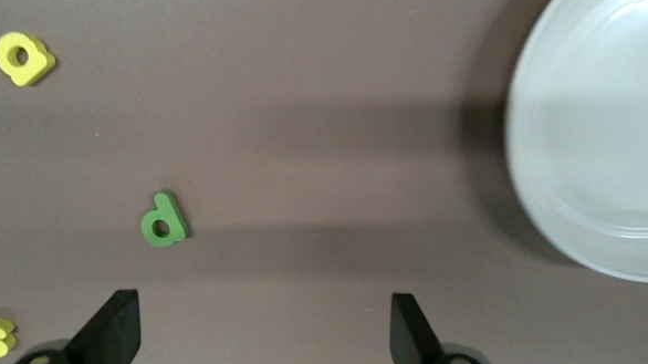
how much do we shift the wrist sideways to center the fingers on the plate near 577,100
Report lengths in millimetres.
164 right
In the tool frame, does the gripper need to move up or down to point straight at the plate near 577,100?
up
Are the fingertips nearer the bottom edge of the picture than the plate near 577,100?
yes
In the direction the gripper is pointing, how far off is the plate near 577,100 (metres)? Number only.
0.074
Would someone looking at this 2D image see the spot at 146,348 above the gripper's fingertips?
no
